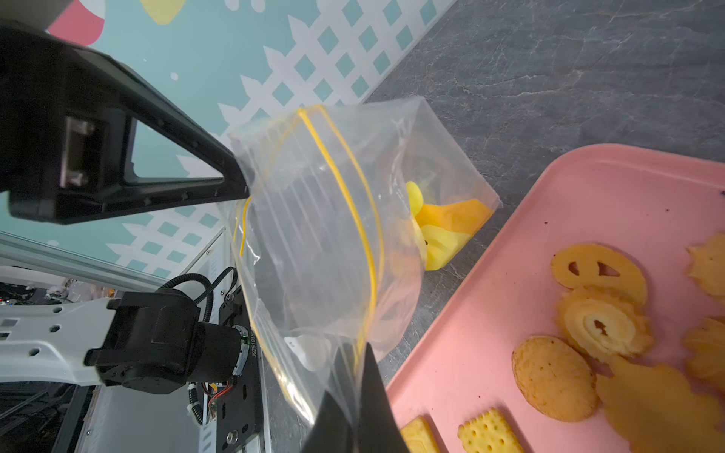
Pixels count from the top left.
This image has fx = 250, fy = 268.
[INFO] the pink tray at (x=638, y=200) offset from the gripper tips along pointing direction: 0.097 m
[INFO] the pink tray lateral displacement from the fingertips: 0.189 m right
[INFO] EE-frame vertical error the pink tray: 0.022 m up
